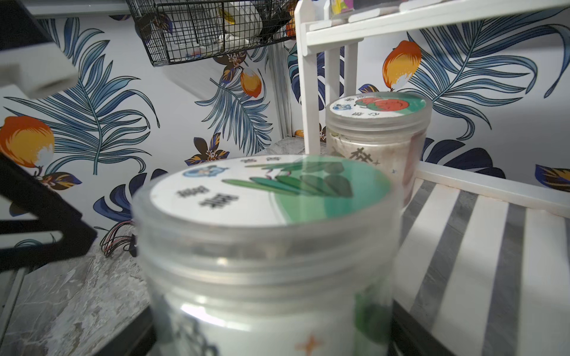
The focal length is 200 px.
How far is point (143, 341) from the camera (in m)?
0.062
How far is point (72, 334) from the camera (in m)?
0.269
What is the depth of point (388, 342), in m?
0.070
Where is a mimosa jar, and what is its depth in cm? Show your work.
Position in the image: (377, 124)
Opposite edges: (326, 129), (421, 152)
Span in pixels = sqrt((421 - 326)^2 + (152 - 129)^2) = 98 px
Physical span ≈ 8.1 cm
Distance from the camera = focal length * physical span / span in pixels = 200 * 8.1 / 98 = 16.5 cm
